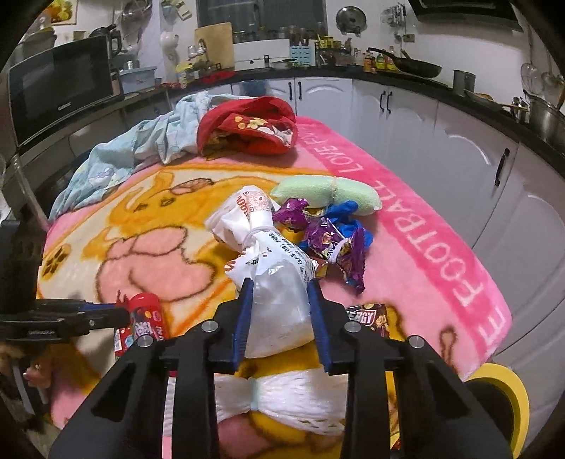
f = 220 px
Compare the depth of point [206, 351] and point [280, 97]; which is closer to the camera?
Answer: Point [206, 351]
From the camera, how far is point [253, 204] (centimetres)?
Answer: 17.8 cm
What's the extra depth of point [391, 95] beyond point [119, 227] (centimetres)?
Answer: 56.8 cm
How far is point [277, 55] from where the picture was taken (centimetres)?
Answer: 141.6 cm
